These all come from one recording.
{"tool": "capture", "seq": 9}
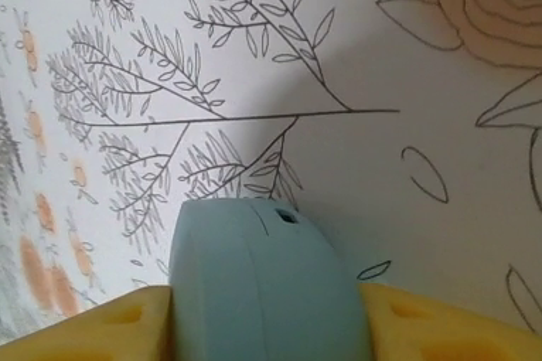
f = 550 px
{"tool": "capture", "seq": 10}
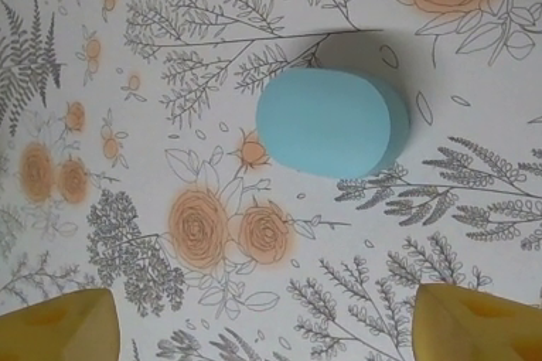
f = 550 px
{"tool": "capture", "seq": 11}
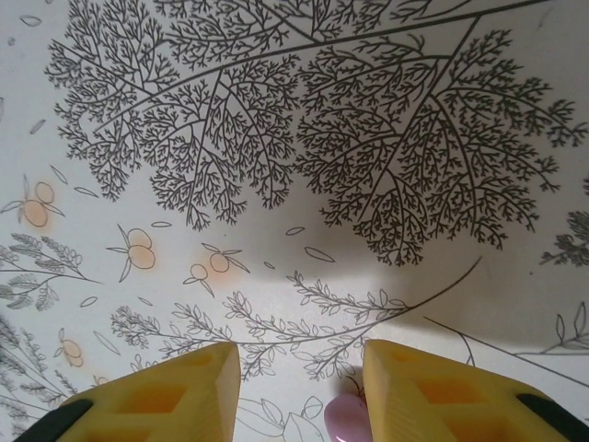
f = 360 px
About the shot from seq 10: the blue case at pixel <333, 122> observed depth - 8.0 inches
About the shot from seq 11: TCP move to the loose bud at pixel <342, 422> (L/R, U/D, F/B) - 0.5 inches right, 1.1 inches down and 0.1 inches forward
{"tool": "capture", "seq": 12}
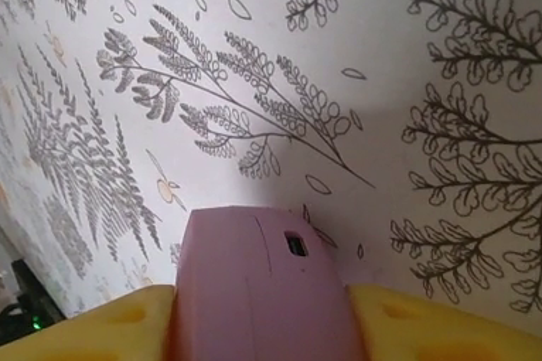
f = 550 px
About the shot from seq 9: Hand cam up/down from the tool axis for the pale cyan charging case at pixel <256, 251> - up
